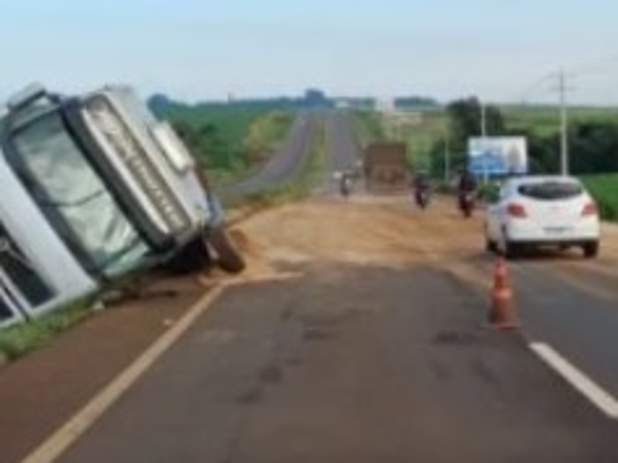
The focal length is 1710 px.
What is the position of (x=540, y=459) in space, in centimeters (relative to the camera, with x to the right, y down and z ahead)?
(125, 124, 924)

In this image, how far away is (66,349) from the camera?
1640 cm

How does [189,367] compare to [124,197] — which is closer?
[189,367]

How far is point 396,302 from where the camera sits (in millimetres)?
21282

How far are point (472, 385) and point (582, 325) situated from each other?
5075mm

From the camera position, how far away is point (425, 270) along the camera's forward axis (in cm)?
2778

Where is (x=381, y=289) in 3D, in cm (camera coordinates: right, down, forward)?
(99, 79, 2369)

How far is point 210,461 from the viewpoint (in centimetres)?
948

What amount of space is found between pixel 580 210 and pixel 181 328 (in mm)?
13800

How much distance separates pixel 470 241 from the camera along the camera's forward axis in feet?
124

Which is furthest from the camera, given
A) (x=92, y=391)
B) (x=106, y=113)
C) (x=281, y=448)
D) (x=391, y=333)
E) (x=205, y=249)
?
(x=205, y=249)

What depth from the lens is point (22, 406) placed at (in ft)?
40.0

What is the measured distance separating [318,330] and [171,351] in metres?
2.28

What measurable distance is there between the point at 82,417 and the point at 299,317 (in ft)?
26.3

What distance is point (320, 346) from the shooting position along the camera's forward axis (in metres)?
16.0

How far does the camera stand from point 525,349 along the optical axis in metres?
15.2

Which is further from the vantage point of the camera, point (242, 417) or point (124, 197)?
point (124, 197)

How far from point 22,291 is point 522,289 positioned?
717 cm

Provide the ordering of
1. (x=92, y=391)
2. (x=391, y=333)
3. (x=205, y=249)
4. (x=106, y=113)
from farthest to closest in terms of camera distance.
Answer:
1. (x=205, y=249)
2. (x=106, y=113)
3. (x=391, y=333)
4. (x=92, y=391)

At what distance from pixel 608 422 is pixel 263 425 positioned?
217 cm

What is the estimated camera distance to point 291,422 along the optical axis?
36.0ft

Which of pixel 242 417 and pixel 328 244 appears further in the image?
pixel 328 244

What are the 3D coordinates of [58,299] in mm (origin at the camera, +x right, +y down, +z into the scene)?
(-2687, 741, 19040)
